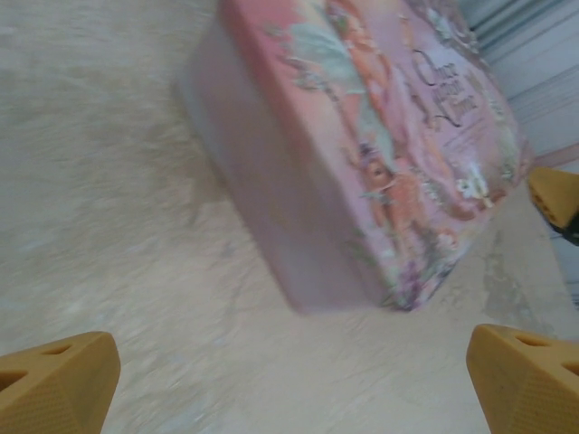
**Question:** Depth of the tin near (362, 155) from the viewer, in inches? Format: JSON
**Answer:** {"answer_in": 6.6}

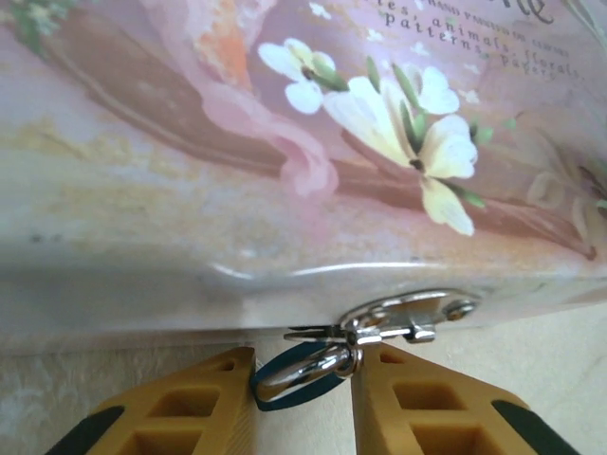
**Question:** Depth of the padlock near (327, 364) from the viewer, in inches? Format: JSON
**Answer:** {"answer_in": 2.8}

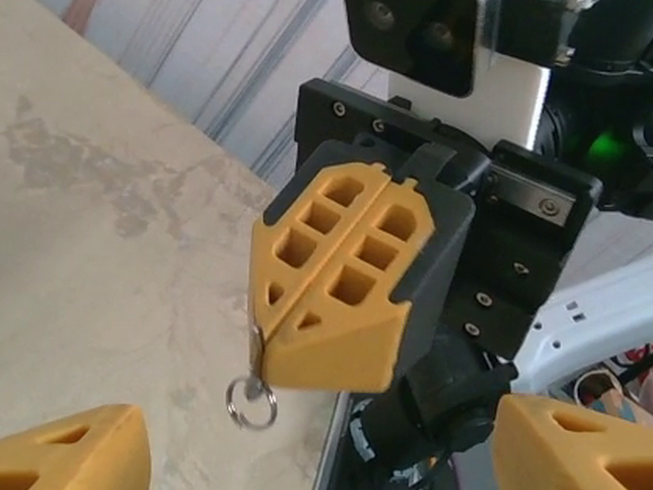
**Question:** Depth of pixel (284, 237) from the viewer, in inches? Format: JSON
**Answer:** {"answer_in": 6.8}

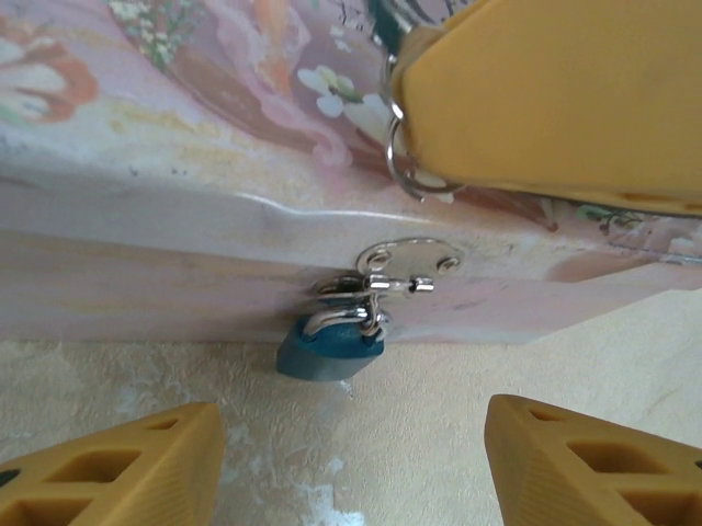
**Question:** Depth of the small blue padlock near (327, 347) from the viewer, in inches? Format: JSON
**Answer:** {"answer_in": 4.3}

